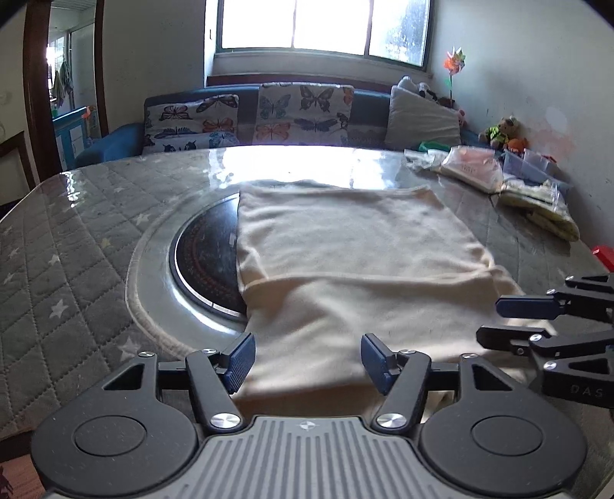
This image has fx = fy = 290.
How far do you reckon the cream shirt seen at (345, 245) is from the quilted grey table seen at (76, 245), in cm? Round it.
33 cm

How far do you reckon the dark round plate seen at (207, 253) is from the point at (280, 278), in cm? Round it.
10 cm

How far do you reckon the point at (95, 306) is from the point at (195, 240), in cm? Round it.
13 cm

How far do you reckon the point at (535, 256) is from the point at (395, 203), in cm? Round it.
23 cm

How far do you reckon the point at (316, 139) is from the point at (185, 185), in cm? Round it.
144 cm

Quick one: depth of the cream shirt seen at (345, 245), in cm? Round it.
30 cm

